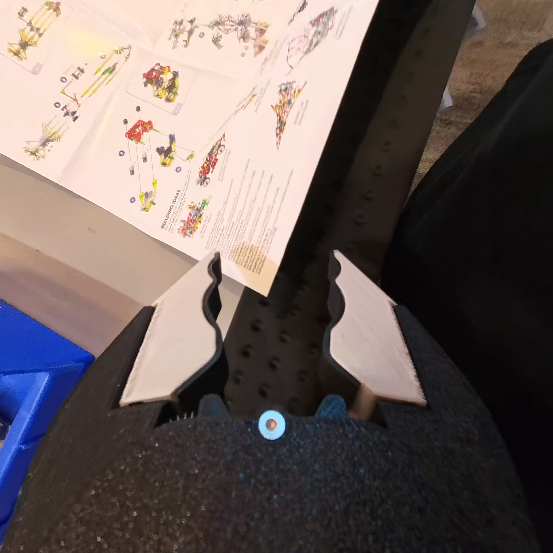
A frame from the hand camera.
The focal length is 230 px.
- Which lies at a shorter distance from the camera: the dark perforated metal table leg @ (380, 167) or the large white instruction sheet @ (167, 98)?
- the dark perforated metal table leg
- Tell me: pixel (551, 242) or the pale table @ (75, 239), which is nearer the camera?
- pixel (551, 242)
- Which is nearer to us in this shot, pixel (550, 325) or pixel (65, 81)?
- pixel (550, 325)
- Does the gap between the lens and pixel (528, 331) exceed 60 mm?
- yes
- How far does pixel (551, 242) sit from the large white instruction sheet @ (167, 98)?
- 333 mm
- Distance of the dark perforated metal table leg @ (380, 167) relative to the pale table @ (75, 239)?
- 315 mm
- From where the camera stands, is pixel (208, 61) or pixel (145, 368) closer?
- pixel (145, 368)
